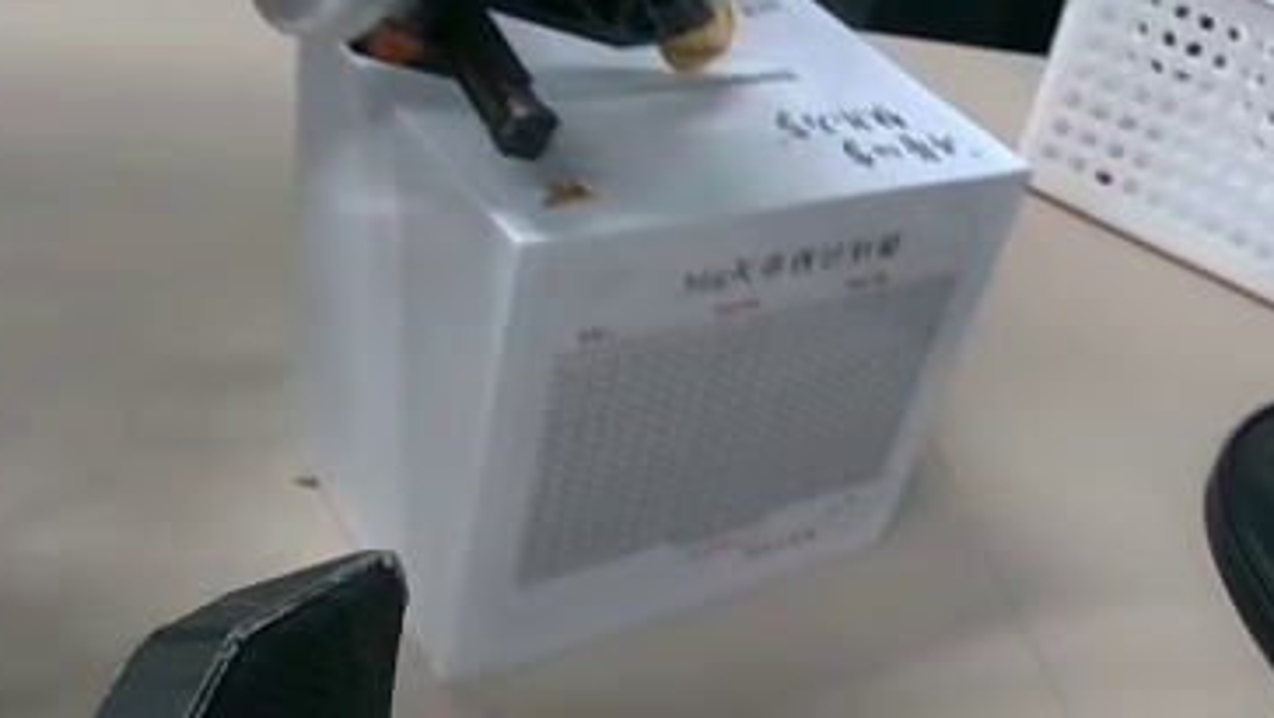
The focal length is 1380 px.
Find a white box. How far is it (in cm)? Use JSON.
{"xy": [617, 380], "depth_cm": 33.0}
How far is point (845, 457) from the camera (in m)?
0.412
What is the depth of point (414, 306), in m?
0.328
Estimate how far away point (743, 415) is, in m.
0.370
